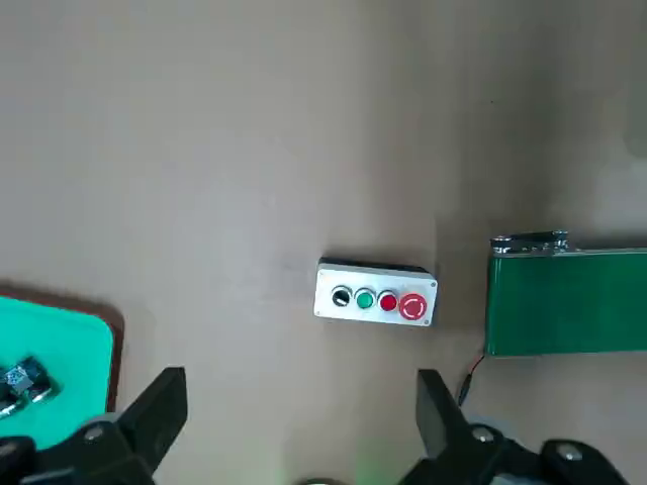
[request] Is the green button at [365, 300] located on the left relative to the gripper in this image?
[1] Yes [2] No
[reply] [2] No
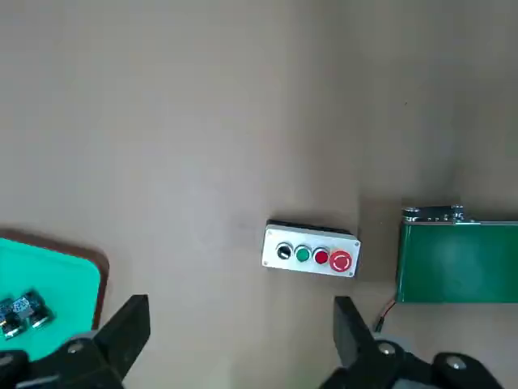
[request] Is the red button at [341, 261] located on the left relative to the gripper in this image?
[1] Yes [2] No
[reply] [2] No
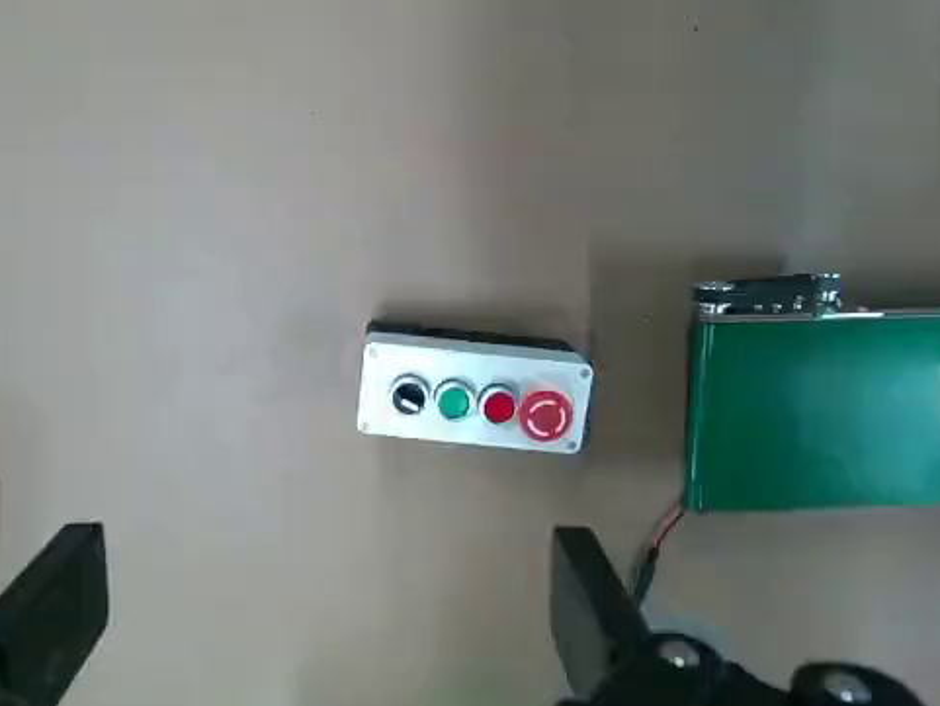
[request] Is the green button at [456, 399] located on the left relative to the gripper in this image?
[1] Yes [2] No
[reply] [2] No
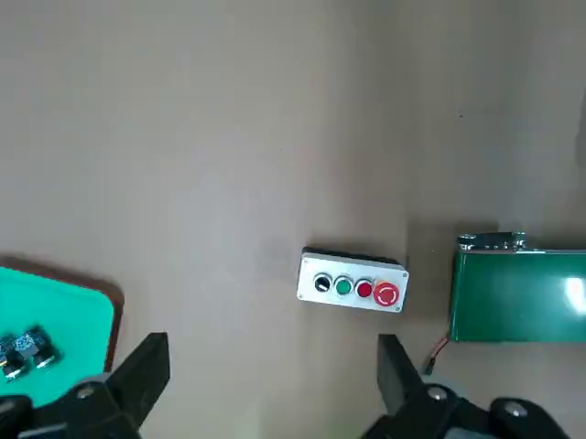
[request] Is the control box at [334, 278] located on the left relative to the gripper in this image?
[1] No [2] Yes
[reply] [1] No
